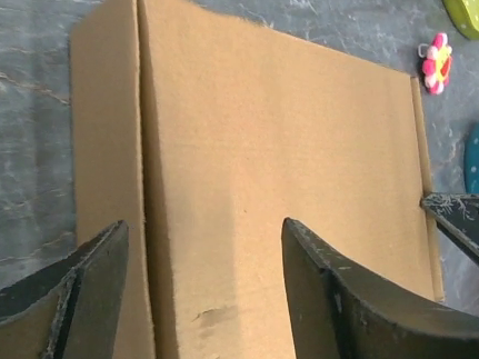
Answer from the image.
> Suppose I mirror this picture across its horizontal axis. Would the flower toy then appear on the left or right?
right
> Do you agree or disagree: the gripper isn't to the left of the flower toy in the wrist camera image.
disagree
